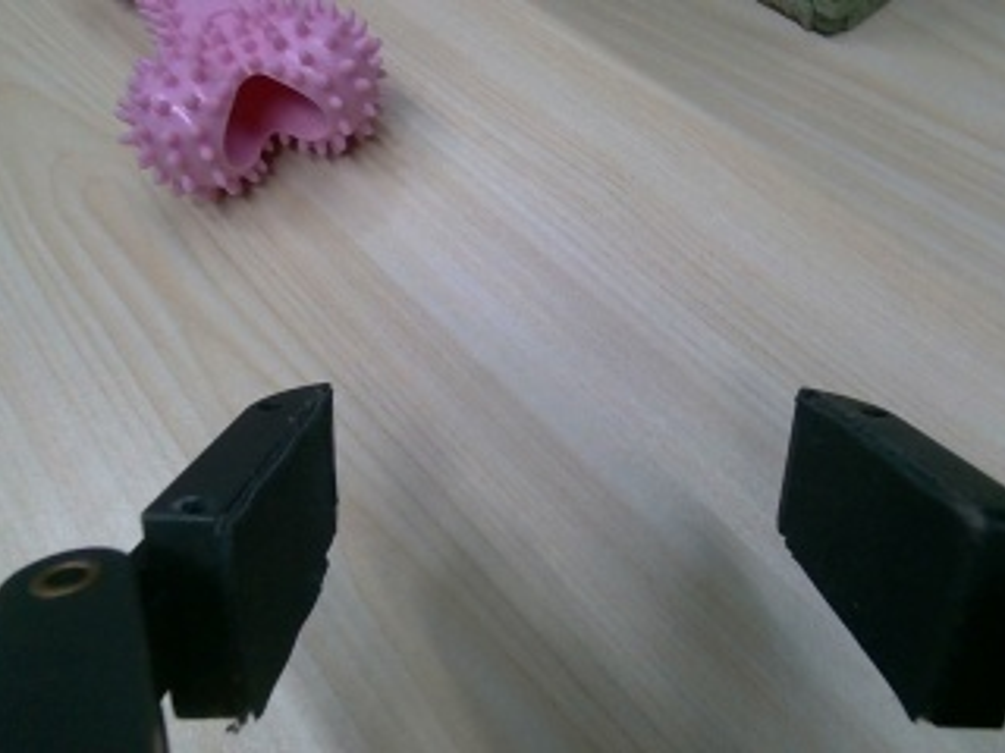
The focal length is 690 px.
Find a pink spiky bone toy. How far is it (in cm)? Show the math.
Location: (259, 73)
Edges: (124, 98), (378, 98)
Size in pixels = 378 − 124 = 254 px
Real size ≈ 5.4 cm
Depth = focal length × real size ÷ size in pixels = 690 × 5.4 ÷ 254 = 14.7 cm
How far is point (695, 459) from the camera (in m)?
0.128
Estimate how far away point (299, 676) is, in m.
0.116
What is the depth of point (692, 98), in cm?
16.8
